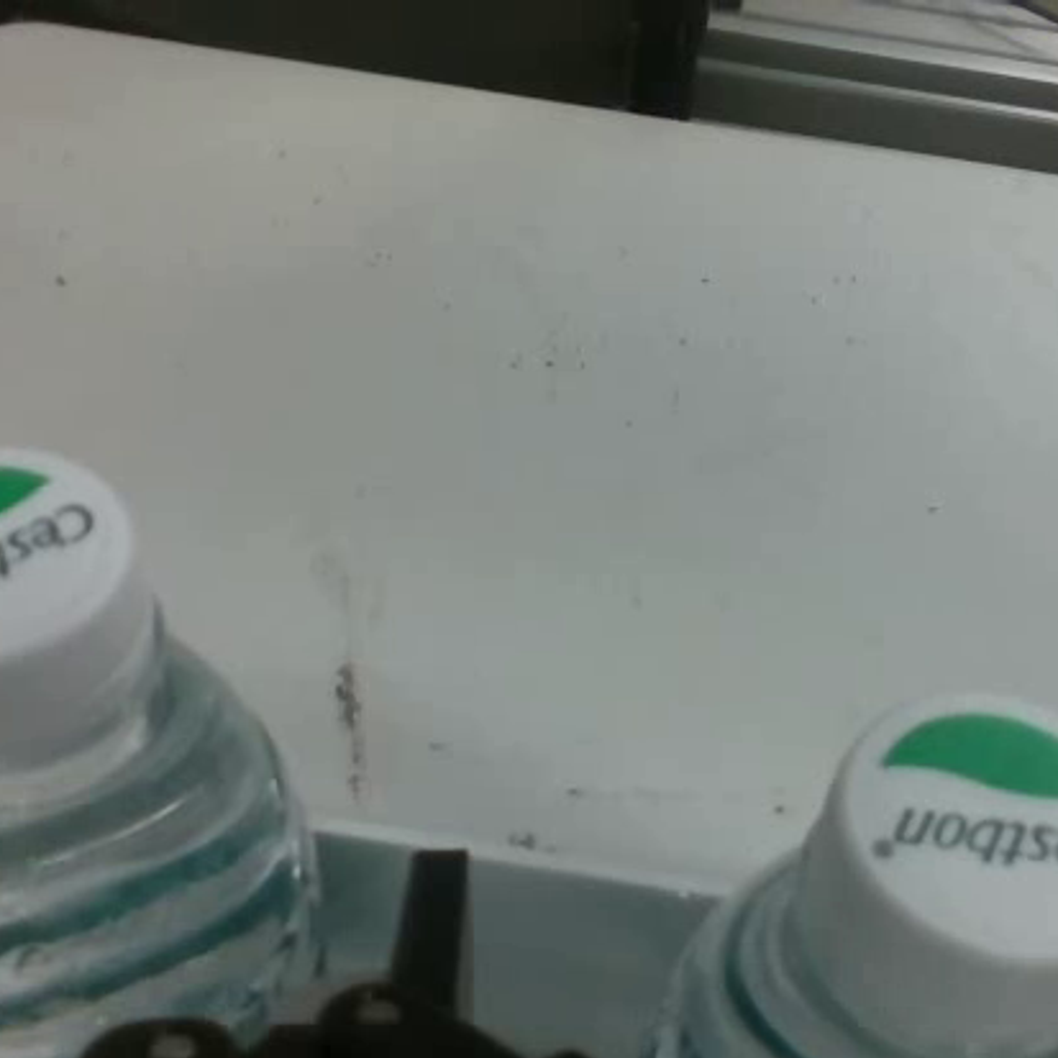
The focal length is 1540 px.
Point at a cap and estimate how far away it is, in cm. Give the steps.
Position in the image: (979, 882)
Edge pixels: (905, 1046), (1054, 714)
Size in pixels = √((1054 - 905)² + (1046 - 714)²) = 364 px
Actual size ≈ 3.7 cm
Depth = focal length · actual size / size in pixels = 1540 · 3.7 / 364 = 15.7 cm
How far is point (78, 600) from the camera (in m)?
0.159
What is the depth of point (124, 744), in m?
0.176
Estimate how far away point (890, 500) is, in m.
0.438
